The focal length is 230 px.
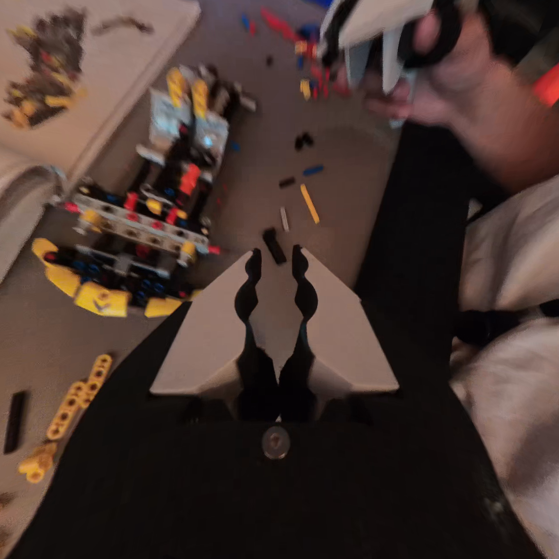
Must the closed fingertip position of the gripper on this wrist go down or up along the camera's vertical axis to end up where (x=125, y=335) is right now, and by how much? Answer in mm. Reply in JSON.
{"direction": "down", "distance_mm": 54}

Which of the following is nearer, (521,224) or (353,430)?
(353,430)

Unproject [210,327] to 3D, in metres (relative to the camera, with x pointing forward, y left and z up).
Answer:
(0.083, 0.024, -0.017)

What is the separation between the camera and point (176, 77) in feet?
0.50

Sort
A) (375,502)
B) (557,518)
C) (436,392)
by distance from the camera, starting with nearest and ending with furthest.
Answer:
(375,502) → (436,392) → (557,518)

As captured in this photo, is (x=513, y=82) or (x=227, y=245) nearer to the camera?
(x=227, y=245)

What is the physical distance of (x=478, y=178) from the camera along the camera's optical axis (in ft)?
1.06

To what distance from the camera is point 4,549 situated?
0.407 ft

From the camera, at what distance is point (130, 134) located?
203 millimetres

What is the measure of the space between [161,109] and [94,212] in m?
0.09

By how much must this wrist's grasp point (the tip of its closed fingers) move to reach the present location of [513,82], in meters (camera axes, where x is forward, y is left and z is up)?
(0.072, -0.224, 0.174)

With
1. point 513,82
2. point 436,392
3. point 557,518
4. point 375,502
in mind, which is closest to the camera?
point 375,502

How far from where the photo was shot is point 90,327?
159mm

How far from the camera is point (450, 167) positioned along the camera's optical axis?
278 millimetres

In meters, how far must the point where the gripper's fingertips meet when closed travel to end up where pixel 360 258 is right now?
0.11

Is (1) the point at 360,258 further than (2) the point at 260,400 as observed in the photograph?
Yes

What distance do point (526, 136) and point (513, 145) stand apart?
1.1cm

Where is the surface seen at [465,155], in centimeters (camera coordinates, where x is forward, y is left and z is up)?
(29.4, -23.3, 15.5)

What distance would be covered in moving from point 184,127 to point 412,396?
0.21 metres

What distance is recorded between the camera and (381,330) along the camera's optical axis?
0.271 feet

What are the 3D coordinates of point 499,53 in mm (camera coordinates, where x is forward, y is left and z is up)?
(695, -651, 671)

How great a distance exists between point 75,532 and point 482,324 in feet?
0.90

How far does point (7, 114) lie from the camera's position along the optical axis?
176 millimetres

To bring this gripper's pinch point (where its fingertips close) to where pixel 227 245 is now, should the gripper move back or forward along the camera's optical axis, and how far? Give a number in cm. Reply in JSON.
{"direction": "forward", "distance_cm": 4.7}

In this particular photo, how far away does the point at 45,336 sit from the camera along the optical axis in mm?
151

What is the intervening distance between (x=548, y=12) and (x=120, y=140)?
3.946ft

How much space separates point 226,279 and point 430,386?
0.278 ft
